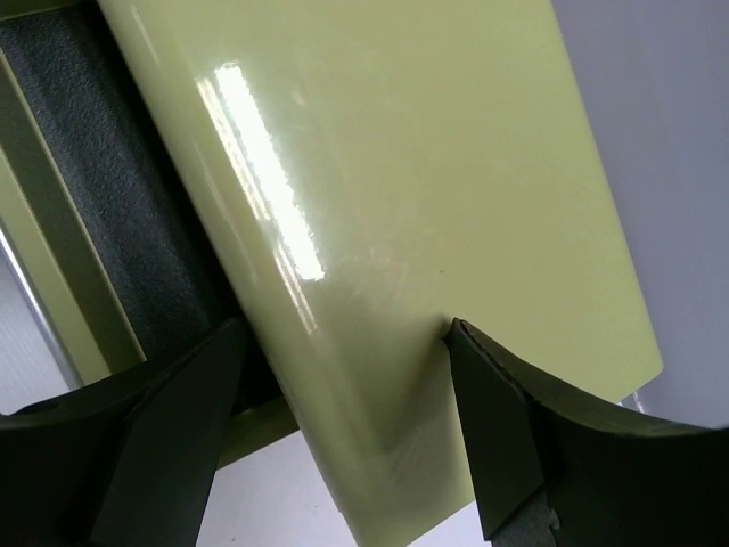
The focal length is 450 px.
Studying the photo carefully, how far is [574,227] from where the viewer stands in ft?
0.538

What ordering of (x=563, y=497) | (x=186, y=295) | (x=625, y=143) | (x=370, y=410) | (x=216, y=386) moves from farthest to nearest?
(x=625, y=143) → (x=186, y=295) → (x=370, y=410) → (x=216, y=386) → (x=563, y=497)

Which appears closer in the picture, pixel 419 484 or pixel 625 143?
pixel 419 484

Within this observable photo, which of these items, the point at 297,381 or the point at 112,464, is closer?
the point at 112,464

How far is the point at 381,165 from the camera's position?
0.465ft

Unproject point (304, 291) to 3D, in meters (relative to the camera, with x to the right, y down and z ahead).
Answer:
(-0.018, 0.003, 0.137)

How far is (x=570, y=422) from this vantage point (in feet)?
0.219

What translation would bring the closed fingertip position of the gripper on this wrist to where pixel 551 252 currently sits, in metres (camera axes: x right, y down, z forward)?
(0.074, -0.027, 0.012)

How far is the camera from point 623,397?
0.175 metres

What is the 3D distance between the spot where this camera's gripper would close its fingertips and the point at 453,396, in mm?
43

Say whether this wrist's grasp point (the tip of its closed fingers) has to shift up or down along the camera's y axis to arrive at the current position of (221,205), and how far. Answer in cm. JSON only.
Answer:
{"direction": "up", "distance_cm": 3.9}

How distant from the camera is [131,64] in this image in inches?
5.05

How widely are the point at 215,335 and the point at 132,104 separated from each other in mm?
168

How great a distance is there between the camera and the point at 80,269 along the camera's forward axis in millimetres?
195

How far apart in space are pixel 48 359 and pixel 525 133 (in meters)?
0.319

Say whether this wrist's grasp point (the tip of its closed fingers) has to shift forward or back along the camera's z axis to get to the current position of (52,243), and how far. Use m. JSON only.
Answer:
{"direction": "forward", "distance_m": 0.028}

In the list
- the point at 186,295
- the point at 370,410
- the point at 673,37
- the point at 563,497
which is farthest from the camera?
the point at 673,37

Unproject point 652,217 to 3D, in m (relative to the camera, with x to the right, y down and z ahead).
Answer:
(0.236, -0.052, 0.363)

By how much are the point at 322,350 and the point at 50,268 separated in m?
0.117

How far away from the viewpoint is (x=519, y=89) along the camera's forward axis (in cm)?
15.5

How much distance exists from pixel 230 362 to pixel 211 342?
17 millimetres

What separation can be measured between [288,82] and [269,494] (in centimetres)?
31.3

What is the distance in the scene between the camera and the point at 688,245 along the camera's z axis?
13.63 inches

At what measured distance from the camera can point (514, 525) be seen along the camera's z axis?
8.7 cm

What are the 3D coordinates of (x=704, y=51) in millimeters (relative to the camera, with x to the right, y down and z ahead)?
(216, -145, 281)

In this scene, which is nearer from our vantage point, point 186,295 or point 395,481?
point 395,481

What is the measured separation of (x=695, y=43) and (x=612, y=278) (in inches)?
8.75
